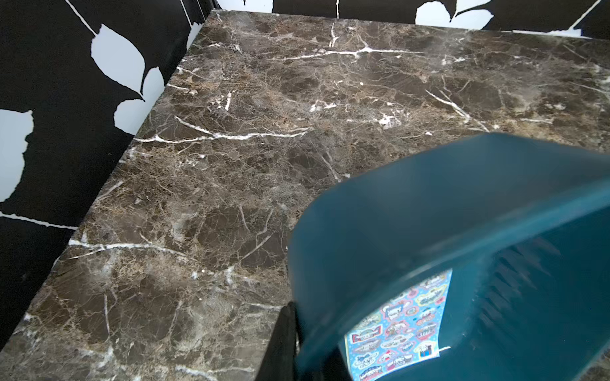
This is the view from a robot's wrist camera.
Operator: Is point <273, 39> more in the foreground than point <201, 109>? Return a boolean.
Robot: False
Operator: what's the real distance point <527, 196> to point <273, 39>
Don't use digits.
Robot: Four hundred ninety-one millimetres.
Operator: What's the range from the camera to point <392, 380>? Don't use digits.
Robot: One hundred sixty millimetres.
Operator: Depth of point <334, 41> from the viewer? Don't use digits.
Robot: Four hundred thirty-three millimetres.
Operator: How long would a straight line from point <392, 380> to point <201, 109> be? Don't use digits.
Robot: Four hundred six millimetres.
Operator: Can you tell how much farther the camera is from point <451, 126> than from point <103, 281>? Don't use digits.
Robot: Seventy-nine millimetres.
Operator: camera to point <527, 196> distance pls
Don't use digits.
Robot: Sixty-one millimetres.
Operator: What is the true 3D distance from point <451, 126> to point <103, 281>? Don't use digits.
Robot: Five hundred nine millimetres.
